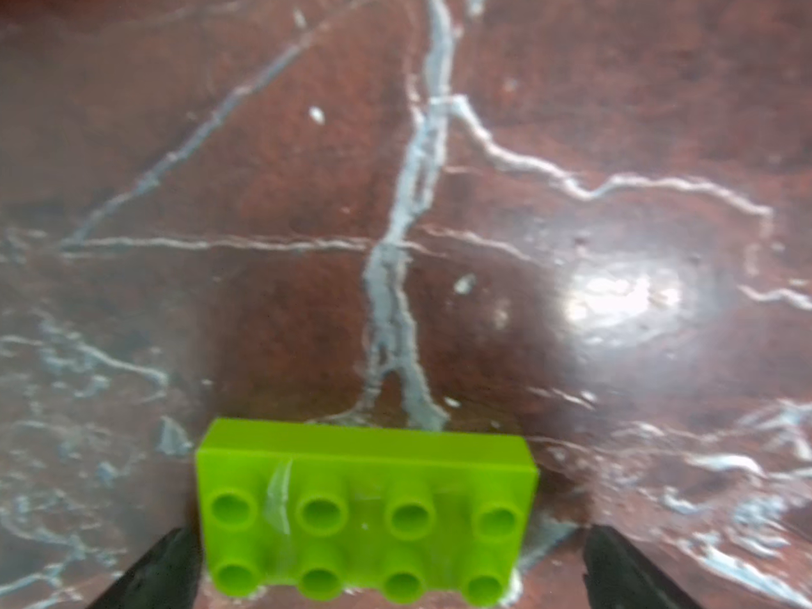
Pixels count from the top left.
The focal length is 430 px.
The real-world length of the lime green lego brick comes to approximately 2 inches.
